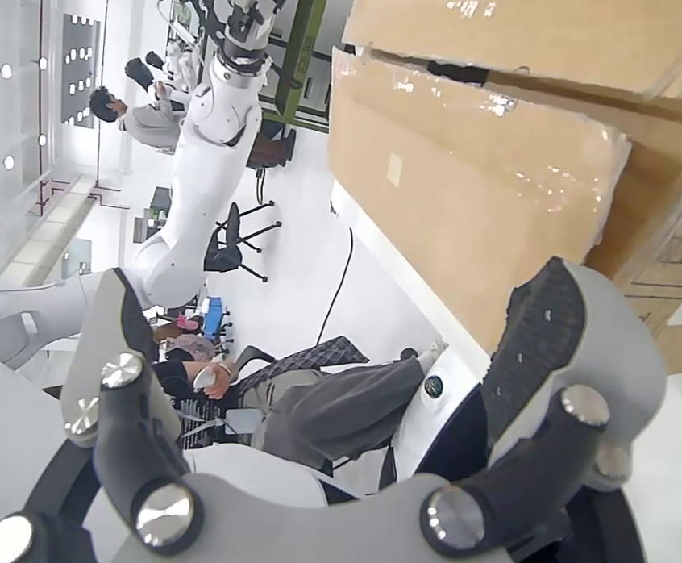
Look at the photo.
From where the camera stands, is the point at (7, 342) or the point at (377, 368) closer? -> point at (7, 342)
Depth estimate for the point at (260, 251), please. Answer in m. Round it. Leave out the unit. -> 3.7
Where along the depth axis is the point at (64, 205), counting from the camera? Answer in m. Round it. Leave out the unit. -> 6.0
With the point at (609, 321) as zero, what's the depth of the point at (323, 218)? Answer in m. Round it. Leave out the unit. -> 2.3
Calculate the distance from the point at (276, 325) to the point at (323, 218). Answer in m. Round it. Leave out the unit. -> 1.1
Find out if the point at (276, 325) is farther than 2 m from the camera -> yes
